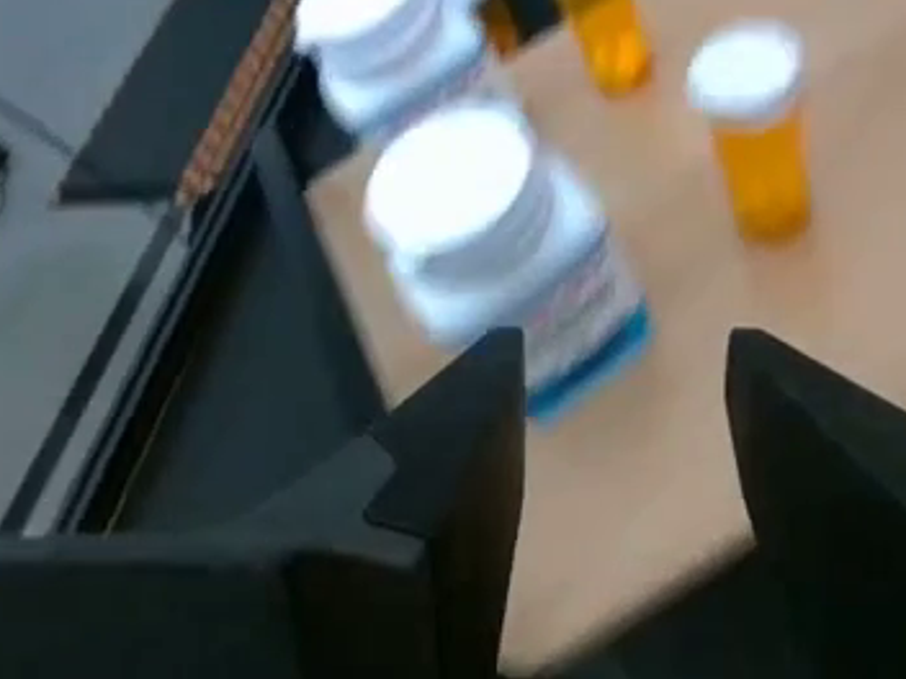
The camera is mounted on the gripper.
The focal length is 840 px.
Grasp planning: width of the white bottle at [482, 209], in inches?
1.9
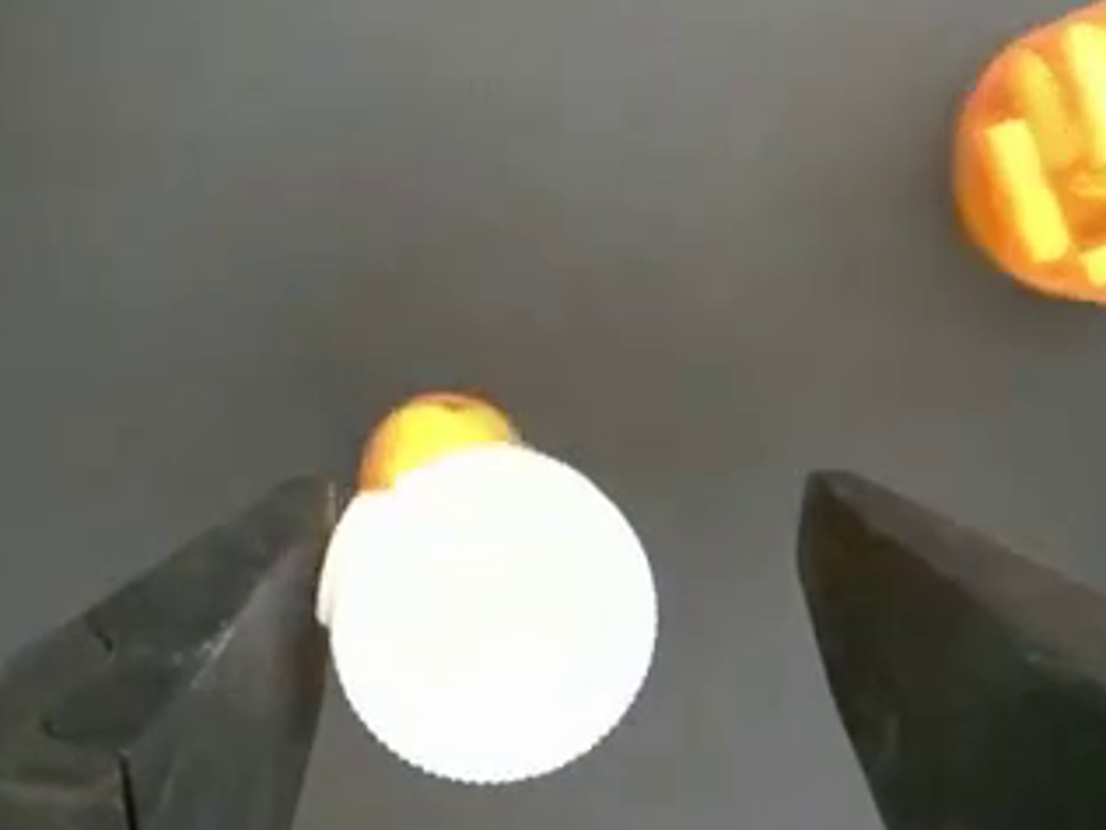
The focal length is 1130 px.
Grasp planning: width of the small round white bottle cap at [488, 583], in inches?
1.0
